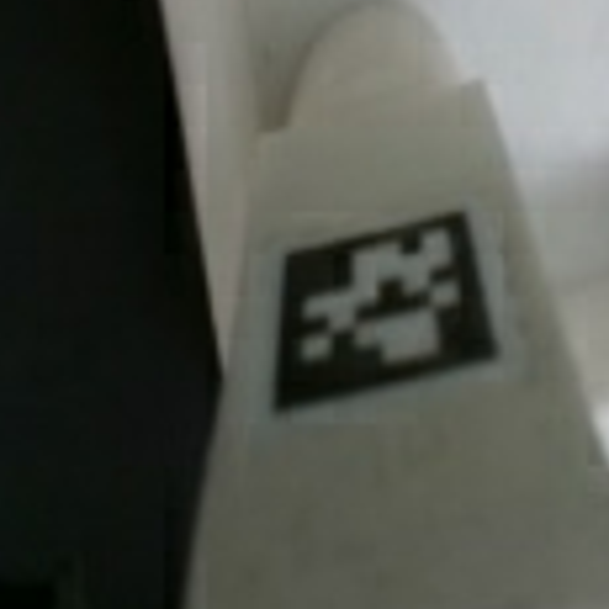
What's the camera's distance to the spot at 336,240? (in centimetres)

about 9.2cm

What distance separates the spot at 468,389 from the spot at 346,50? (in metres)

about 0.071m

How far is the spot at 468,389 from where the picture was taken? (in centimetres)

about 6.9cm

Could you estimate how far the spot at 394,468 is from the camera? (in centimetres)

about 6.5cm

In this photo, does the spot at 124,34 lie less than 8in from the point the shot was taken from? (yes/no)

yes

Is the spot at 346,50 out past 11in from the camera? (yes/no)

no

